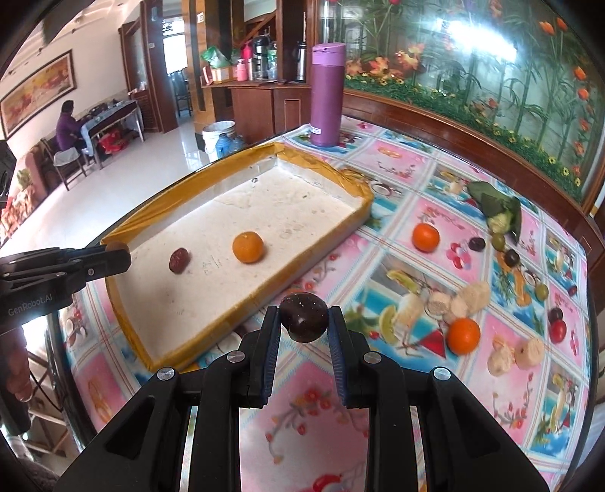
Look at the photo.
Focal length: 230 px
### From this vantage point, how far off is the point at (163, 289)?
8 in

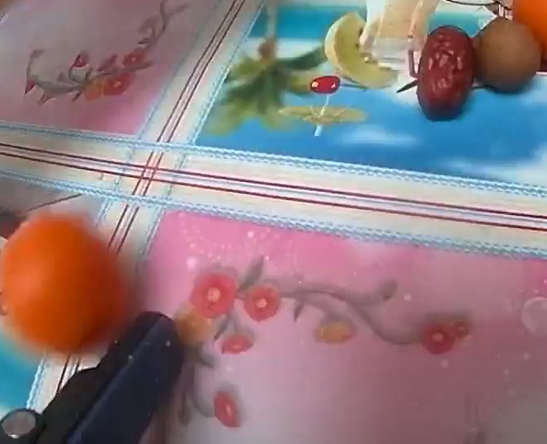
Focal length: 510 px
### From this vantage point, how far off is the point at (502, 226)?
5 in

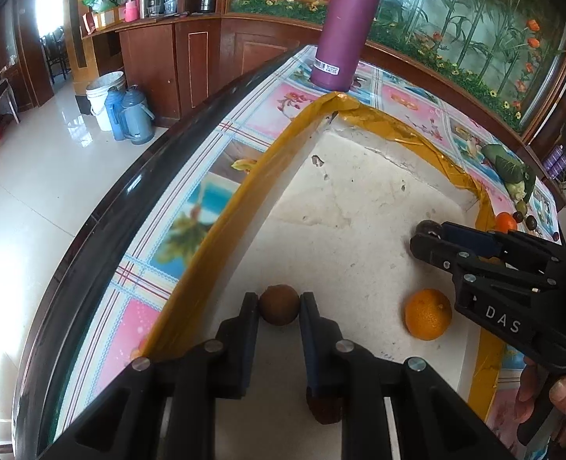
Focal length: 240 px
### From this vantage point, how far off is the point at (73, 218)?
35 in

